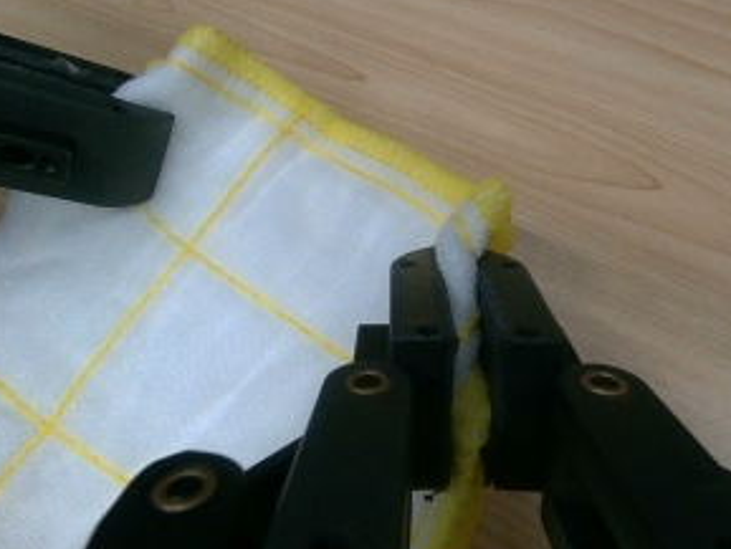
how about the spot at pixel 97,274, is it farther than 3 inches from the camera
Yes
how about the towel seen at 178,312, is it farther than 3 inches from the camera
Yes
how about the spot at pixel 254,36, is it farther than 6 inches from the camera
Yes
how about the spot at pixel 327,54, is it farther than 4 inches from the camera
Yes
